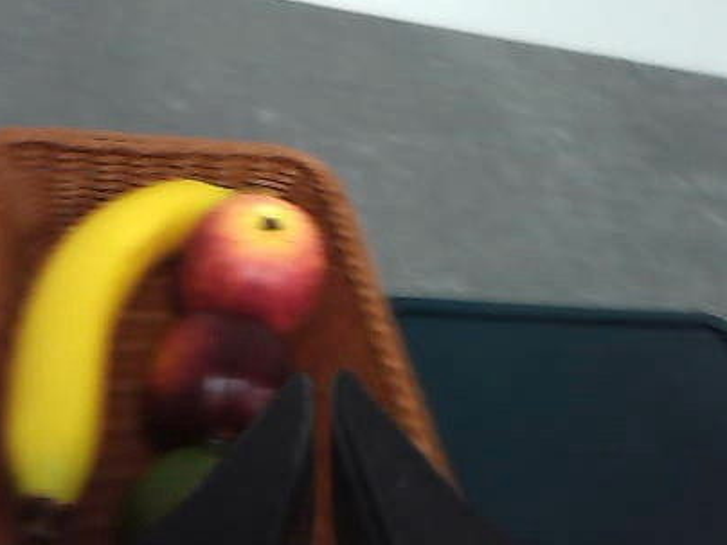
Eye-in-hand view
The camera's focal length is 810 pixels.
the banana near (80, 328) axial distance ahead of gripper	7.9 inches.
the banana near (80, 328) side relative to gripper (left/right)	Left.
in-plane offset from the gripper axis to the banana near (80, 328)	Left by 4.1 inches; down by 4.0 inches.
